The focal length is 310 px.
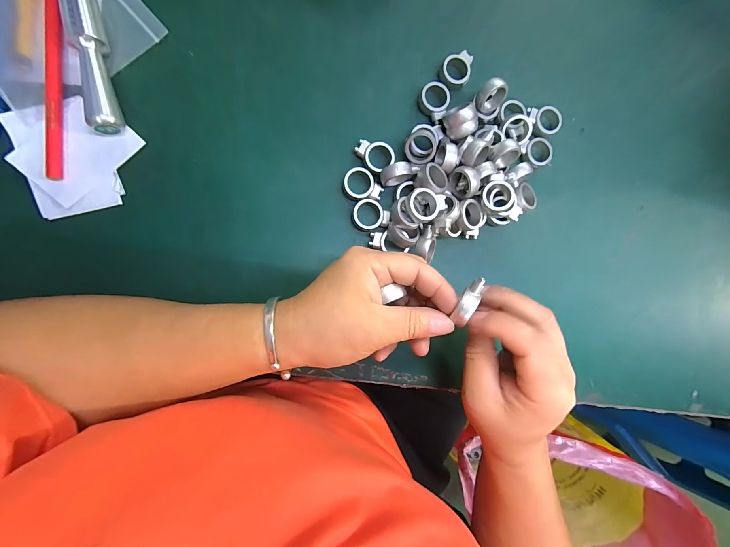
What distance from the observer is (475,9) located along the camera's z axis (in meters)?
0.282

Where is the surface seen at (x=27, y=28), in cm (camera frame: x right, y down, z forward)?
(-23.9, -17.4, 21.8)

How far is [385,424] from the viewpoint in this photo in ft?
1.168

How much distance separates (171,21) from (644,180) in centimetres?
44.5

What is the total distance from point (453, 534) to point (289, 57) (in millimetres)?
377

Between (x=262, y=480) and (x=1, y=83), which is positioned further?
(x=1, y=83)

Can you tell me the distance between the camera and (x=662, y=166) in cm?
31.0

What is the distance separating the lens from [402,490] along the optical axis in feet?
0.695

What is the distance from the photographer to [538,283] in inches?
11.63

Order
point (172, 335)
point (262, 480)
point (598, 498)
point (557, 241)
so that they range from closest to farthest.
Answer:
point (262, 480) → point (172, 335) → point (557, 241) → point (598, 498)

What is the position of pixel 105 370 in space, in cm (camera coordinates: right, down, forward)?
(-14.5, 5.4, 17.2)

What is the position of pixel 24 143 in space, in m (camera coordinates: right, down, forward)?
(-0.244, -0.093, 0.221)

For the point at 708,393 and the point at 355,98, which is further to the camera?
the point at 708,393

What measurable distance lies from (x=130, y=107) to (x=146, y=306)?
160 millimetres

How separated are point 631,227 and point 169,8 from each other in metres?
0.451

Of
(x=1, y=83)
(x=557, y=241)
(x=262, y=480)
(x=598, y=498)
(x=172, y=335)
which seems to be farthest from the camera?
(x=598, y=498)

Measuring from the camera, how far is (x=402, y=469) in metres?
0.243

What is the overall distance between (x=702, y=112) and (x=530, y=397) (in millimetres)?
369

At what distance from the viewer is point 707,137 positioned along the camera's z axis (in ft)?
1.045

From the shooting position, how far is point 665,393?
1.025 ft

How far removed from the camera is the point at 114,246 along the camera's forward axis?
0.788 ft

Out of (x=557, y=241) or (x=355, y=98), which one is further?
(x=557, y=241)

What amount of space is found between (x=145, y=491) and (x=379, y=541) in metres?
0.127
